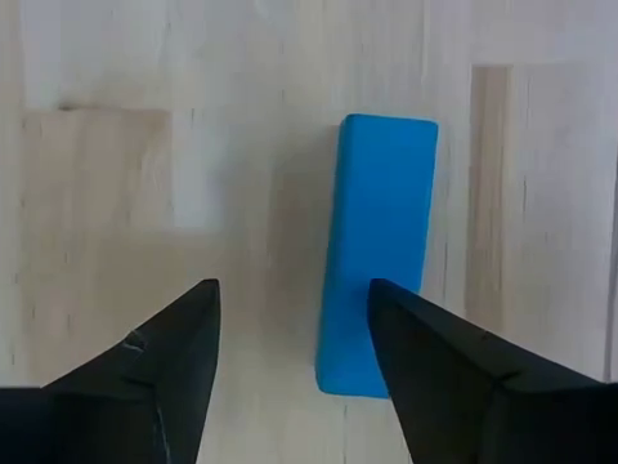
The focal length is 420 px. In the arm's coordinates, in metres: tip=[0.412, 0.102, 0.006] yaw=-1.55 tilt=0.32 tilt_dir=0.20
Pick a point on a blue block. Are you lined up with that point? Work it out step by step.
Blue block: pixel (376, 251)
Spot straight below the gripper: (303, 289)
Offset right in the picture ≈ 0.018 m
Offset up in the picture ≈ 0.013 m
Picture right, in the arm's axes = (cos(yaw), sin(yaw)) = (cos(-1.55), sin(-1.55)) = (0.021, -1.000)
Picture up, in the arm's axes = (-sin(yaw), cos(yaw)) = (1.000, 0.021)
Move = offset right * picture right + offset up * picture up = 0.018 * (0.021, -1.000) + 0.013 * (1.000, 0.021) = (0.013, -0.018) m
Goal = tip + move = (0.412, 0.102) + (0.013, -0.018) = (0.425, 0.084) m
Length of the move = sqrt(0.013^2 + (-0.018)^2) = 0.022 m
Lined up (within 0.02 m)? 0.022 >= 0.02, so no
